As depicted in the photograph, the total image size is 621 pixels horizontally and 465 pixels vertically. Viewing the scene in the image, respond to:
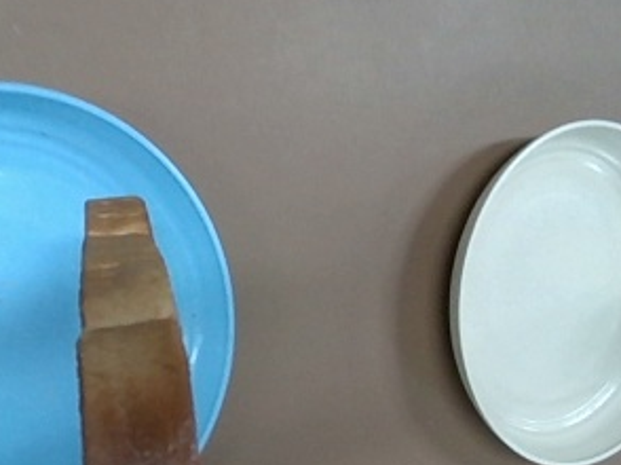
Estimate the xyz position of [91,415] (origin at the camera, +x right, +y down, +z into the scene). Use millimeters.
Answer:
(-36, 30, 130)

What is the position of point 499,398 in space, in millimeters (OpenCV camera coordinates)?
(105, 94, 475)

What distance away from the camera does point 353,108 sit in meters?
0.421

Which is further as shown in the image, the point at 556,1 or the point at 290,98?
the point at 556,1

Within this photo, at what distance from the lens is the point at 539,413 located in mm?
496

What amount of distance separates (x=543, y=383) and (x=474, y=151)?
0.475 ft

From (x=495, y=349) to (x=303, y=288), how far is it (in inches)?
5.18

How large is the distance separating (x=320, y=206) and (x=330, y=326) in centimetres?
6.1

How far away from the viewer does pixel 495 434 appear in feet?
1.600

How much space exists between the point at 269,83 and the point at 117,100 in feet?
0.254

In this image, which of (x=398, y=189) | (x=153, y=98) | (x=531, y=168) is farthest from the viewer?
(x=531, y=168)

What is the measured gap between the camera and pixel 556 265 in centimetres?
50.0

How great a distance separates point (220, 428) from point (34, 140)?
16.1 centimetres

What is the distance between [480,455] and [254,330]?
17.3 cm

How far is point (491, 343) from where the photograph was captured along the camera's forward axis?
473 millimetres

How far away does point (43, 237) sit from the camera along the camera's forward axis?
329mm

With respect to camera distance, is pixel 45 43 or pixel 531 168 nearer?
pixel 45 43

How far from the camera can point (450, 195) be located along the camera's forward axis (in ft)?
1.508

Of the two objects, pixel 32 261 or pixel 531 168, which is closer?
pixel 32 261

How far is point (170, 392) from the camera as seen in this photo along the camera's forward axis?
0.134 metres

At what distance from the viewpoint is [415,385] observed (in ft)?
1.481

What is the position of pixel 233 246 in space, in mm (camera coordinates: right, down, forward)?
(-37, 7, 385)

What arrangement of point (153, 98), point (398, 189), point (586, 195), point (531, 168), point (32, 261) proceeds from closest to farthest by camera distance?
point (32, 261)
point (153, 98)
point (398, 189)
point (531, 168)
point (586, 195)
